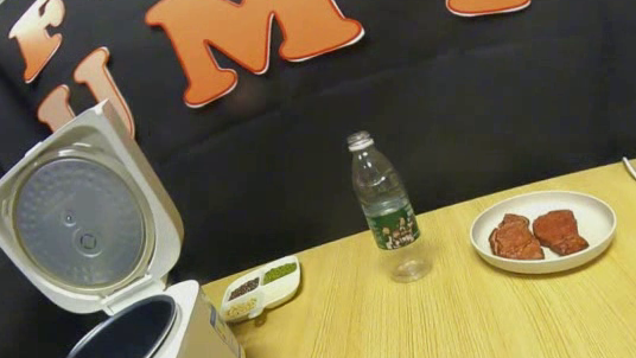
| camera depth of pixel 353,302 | 490mm |
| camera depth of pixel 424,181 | 711mm |
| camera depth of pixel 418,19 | 615mm |
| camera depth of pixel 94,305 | 425mm |
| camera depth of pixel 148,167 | 392mm |
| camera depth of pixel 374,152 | 467mm |
